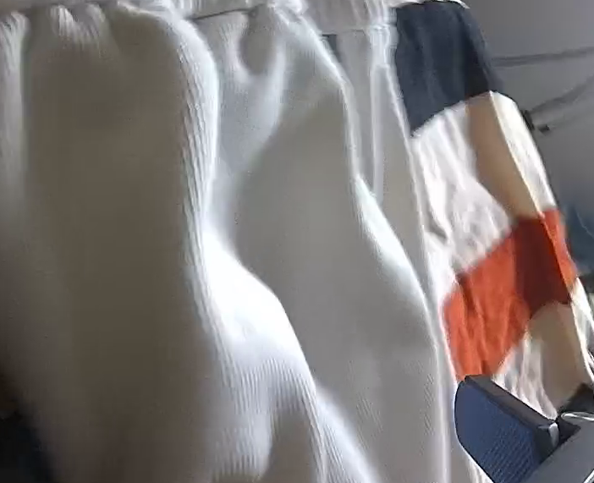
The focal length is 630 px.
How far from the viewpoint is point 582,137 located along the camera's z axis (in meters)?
1.634

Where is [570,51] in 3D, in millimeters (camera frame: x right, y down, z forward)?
(736, -510, 1555)

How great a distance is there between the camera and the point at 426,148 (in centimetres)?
43.5

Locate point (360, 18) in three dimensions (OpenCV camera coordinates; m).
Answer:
(0.026, -0.092, 0.251)

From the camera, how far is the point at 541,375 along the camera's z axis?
0.580m

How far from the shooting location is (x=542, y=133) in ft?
5.394

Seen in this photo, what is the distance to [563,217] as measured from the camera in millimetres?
1527

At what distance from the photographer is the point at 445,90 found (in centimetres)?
49.5

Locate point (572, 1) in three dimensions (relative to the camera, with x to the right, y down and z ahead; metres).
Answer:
(0.758, -0.657, 1.553)

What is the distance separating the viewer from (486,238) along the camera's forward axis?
50.5 cm

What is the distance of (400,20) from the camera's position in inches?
17.73

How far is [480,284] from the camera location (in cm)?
47.7
